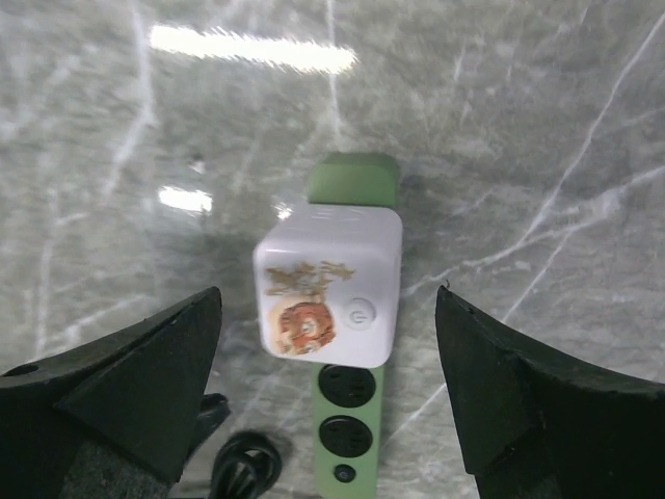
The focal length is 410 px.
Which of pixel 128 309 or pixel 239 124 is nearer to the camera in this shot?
pixel 239 124

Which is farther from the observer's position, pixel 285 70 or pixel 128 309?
pixel 128 309

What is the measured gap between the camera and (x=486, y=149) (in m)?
0.22

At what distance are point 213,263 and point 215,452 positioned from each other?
0.596ft

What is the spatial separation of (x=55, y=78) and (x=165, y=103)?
0.07m

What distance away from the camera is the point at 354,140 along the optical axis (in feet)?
0.75

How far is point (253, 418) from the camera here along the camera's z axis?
0.32 m

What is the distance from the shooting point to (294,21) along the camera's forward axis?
20.9 centimetres

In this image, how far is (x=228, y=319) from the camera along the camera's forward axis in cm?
29.0

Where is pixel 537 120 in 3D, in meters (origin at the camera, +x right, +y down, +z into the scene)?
(0.101, -0.065, 0.207)

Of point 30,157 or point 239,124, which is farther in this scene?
point 30,157

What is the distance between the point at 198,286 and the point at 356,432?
14.6 centimetres

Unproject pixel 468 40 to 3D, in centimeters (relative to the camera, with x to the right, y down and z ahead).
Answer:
(6.3, -10.2, 19.9)

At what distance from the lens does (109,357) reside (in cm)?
8.5

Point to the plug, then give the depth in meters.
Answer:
(330,296), 0.163 meters

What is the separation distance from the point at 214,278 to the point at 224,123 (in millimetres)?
104

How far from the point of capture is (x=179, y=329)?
4.40 inches

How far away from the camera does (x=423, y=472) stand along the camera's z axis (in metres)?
0.31
